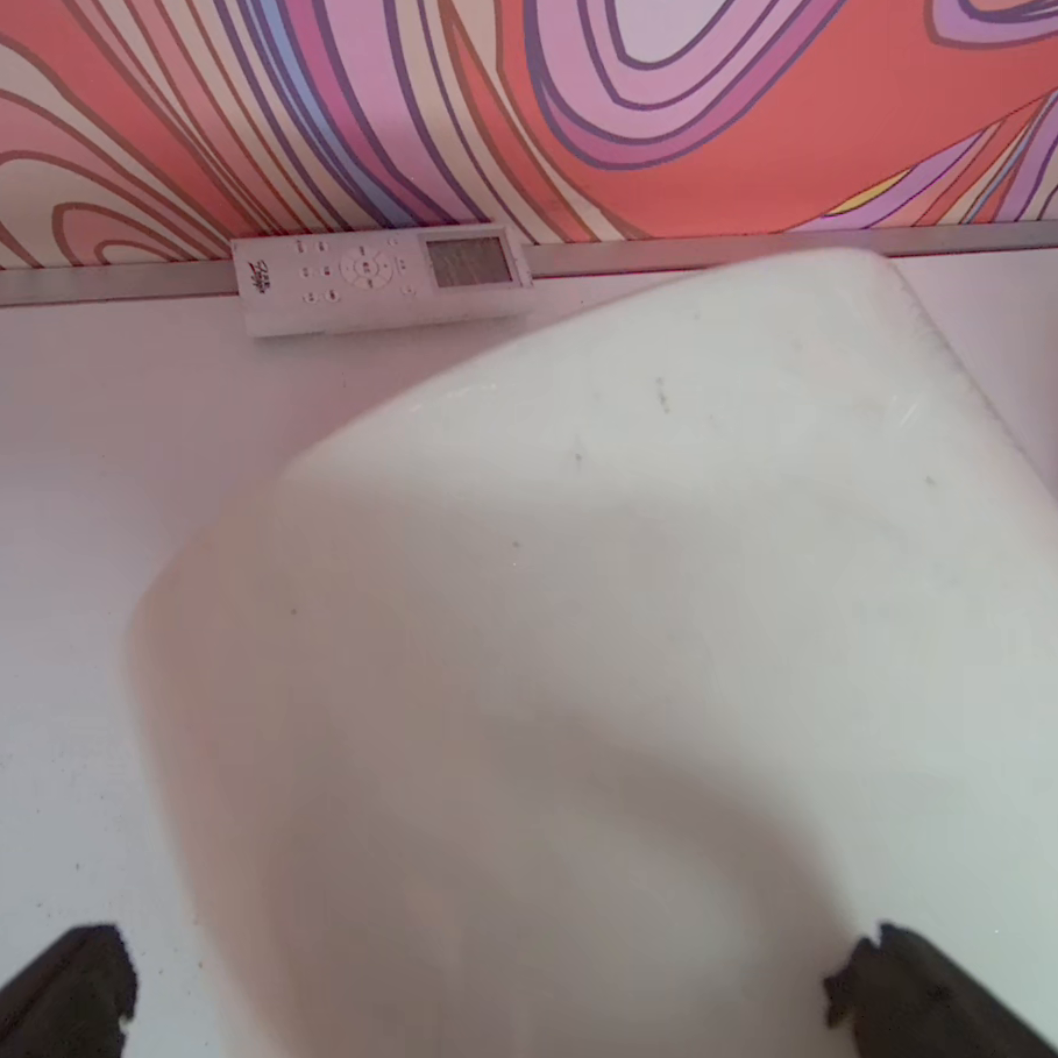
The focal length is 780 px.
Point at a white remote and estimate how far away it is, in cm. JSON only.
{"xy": [375, 279], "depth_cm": 40.1}
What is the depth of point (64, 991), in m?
0.086
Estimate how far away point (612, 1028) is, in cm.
10.3
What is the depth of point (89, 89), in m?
0.331
